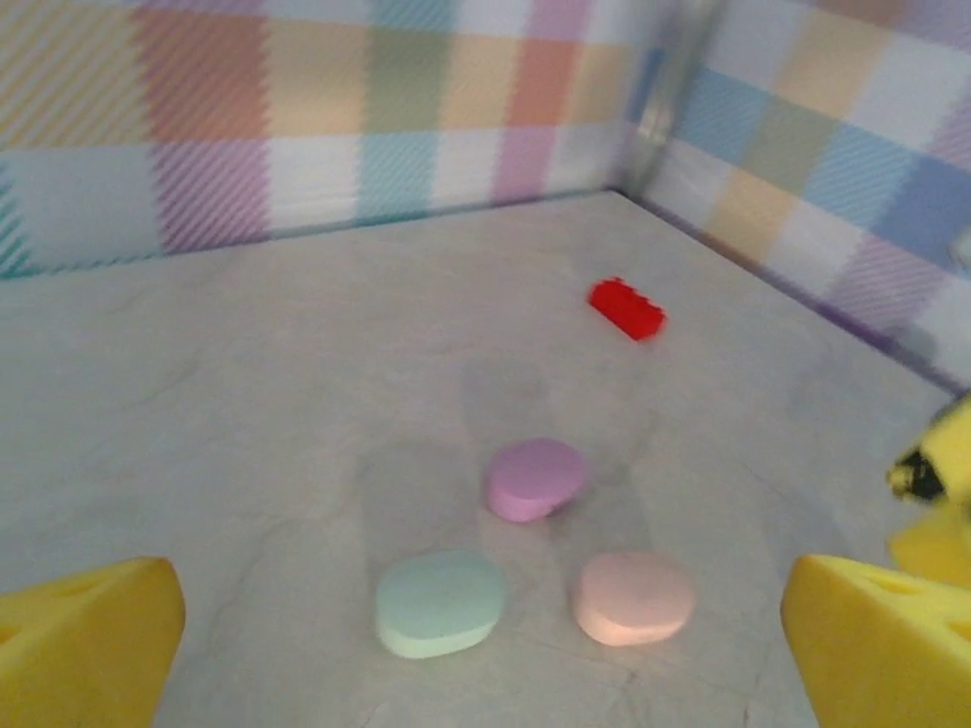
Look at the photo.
Q: is the mint case over 4.5 cm wide
Return a boolean.
A: True
Q: Tell me the distance from the viewpoint to the mint case.
A: It's roughly 25.9 cm from the lens.
